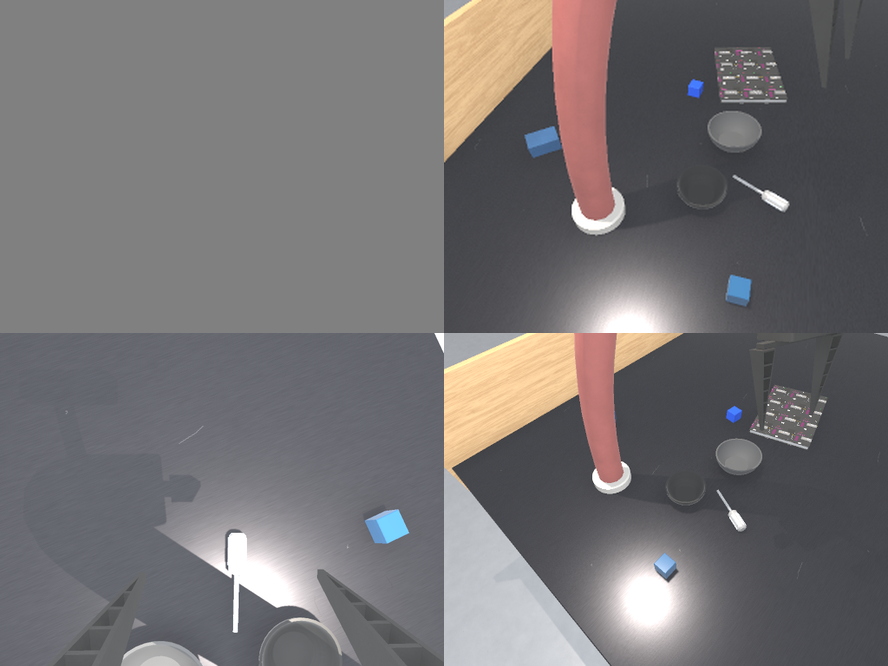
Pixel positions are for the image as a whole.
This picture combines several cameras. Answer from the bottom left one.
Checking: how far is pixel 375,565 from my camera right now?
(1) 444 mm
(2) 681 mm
1
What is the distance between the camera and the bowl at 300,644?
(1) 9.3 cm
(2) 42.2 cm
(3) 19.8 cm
2
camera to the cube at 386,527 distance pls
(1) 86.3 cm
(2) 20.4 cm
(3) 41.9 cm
3
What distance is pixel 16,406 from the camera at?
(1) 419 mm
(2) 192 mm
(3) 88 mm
1
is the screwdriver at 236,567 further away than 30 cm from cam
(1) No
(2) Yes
2
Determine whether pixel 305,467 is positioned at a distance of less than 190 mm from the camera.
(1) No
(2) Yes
1
